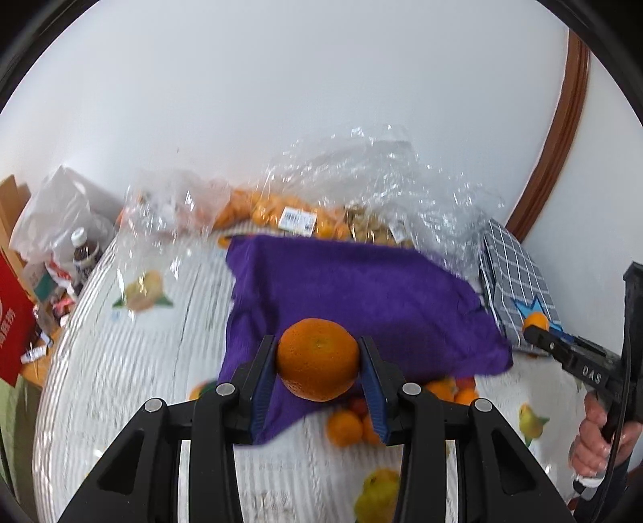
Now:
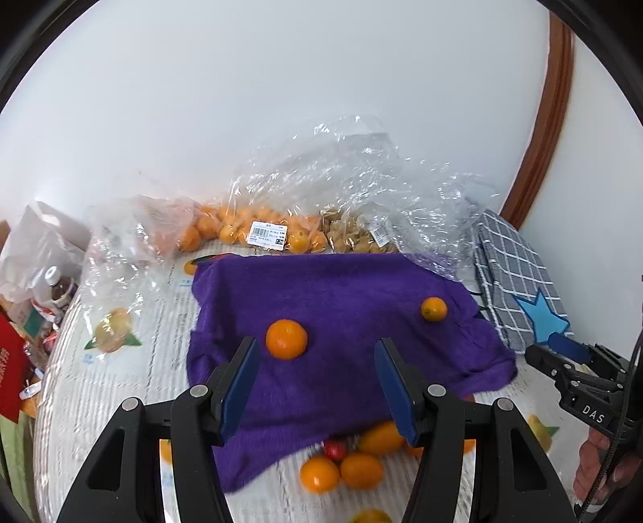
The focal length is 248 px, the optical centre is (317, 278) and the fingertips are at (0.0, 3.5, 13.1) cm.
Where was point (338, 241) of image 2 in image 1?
[359, 233]
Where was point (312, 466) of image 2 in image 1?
[336, 421]
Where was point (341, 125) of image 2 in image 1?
[373, 131]
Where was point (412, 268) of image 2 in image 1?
[424, 263]
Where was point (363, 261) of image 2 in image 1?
[382, 252]
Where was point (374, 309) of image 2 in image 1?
[390, 292]
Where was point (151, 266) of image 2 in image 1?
[188, 235]
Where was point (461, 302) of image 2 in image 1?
[466, 296]
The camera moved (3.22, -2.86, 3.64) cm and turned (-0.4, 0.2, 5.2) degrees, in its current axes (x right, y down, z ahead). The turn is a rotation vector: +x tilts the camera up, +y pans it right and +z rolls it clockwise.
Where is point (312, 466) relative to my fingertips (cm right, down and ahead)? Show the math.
In image 1: (336, 421)
Lens distortion: too large to triangulate
Estimated depth ≈ 14.7 cm
Right of the camera ≈ -0.4 cm
Down from the camera ≈ 14.1 cm
From the fingertips = (right, down, depth) − fingertips = (-0.4, 14.1, 14.7) − (0.0, 3.5, 13.1) = (-0.4, 10.6, 1.6) cm
Between the fingers? no
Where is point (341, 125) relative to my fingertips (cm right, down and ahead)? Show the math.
In image 1: (373, 131)
Lens distortion: too large to triangulate
Estimated depth ≈ 27.0 cm
Right of the camera ≈ 3.0 cm
Down from the camera ≈ -19.4 cm
From the fingertips = (right, down, depth) − fingertips = (3.0, -19.4, 27.0) − (0.0, 3.5, 13.1) = (3.0, -22.9, 13.9) cm
Between the fingers? no
